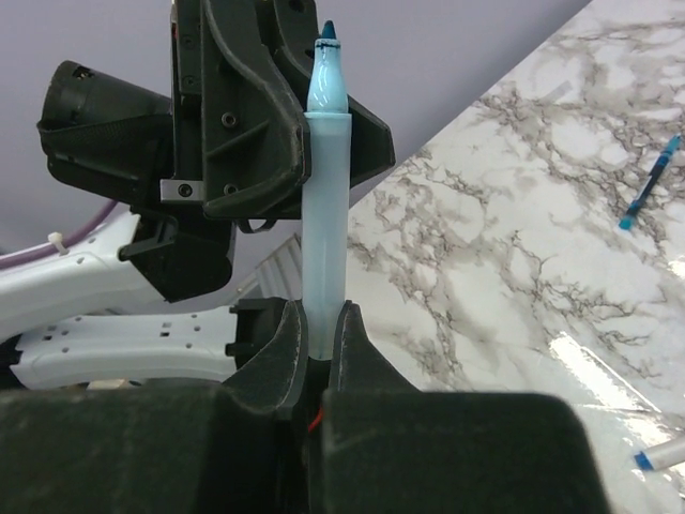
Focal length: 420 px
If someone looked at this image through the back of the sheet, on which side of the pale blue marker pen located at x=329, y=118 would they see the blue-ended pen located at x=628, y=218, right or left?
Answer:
Left.
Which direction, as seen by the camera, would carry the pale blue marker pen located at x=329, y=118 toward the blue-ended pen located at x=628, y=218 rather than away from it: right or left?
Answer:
Right.
